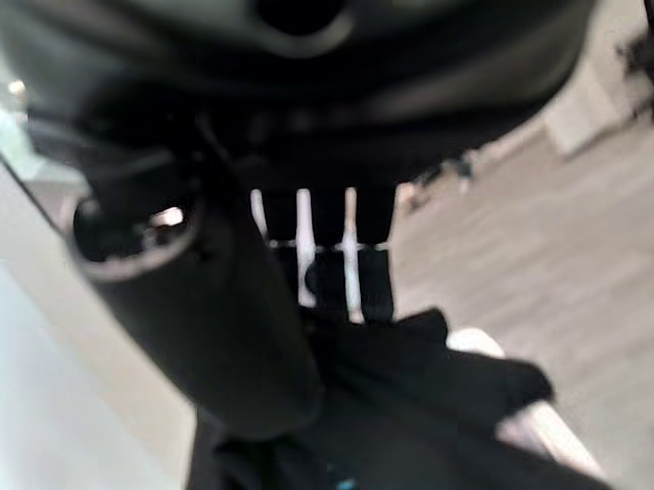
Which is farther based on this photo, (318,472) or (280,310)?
(318,472)

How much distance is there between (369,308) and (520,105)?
0.093 m

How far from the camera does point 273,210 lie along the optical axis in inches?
5.35

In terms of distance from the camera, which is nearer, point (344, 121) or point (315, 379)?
point (344, 121)

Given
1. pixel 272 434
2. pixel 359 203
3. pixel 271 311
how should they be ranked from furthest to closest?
pixel 359 203 → pixel 272 434 → pixel 271 311

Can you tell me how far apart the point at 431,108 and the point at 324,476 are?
0.374 ft

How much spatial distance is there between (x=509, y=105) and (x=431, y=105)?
0.017 meters

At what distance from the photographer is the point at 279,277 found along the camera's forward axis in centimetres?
8.1

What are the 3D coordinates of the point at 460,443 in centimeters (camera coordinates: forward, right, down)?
(10.9, 4.7, 6.7)

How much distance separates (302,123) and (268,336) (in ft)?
0.170

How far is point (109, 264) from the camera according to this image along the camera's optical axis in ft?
0.200

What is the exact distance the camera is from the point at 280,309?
81mm

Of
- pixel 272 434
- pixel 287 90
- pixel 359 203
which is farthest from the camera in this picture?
pixel 359 203

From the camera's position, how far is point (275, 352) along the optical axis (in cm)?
8.3

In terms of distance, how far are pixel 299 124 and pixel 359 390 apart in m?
0.092

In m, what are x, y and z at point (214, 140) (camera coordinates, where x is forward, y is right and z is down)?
(0.063, -0.023, -0.023)

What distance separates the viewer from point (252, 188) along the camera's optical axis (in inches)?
3.14

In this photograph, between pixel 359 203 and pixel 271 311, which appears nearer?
pixel 271 311

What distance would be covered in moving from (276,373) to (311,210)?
0.225ft

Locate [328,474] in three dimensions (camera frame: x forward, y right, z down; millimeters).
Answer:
(104, 1, 74)

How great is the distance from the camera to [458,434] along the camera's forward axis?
110mm

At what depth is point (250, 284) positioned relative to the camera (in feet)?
0.233

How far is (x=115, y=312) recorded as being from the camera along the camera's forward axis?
6.6cm
